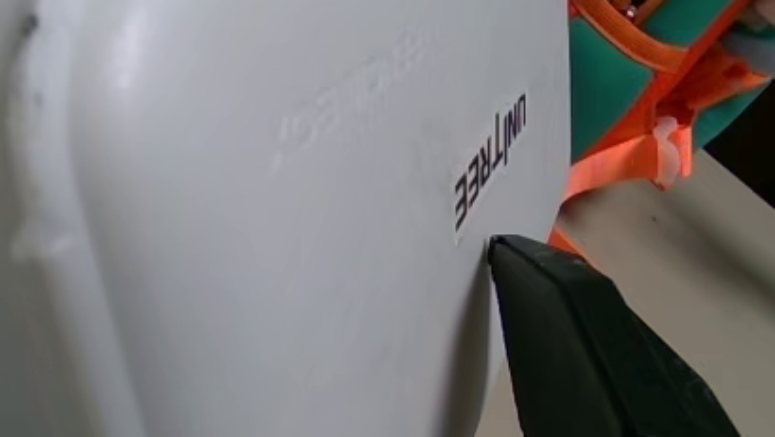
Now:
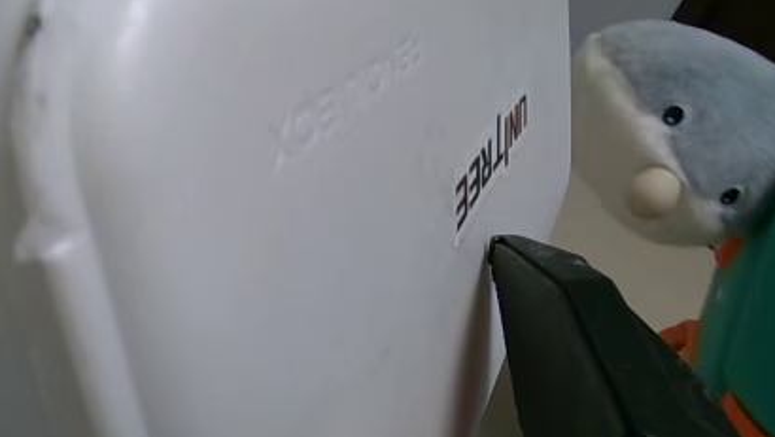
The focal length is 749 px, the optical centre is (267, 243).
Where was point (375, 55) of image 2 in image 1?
moved
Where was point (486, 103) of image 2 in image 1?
moved
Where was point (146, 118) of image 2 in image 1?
moved
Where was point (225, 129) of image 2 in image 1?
moved
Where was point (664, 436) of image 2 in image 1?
on the gripper
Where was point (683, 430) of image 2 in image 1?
on the gripper
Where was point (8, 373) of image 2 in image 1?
on the gripper
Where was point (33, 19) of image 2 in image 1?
on the gripper
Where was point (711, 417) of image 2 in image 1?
on the gripper
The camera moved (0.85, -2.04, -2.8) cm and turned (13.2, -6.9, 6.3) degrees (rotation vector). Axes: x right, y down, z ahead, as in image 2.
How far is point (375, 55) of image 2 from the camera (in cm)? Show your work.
Match in image 1: it moved, so can't triangulate
Estimated depth ~ 8.9 cm
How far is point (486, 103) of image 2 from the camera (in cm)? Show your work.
Match in image 1: it moved, so can't triangulate
Estimated depth ~ 13.0 cm
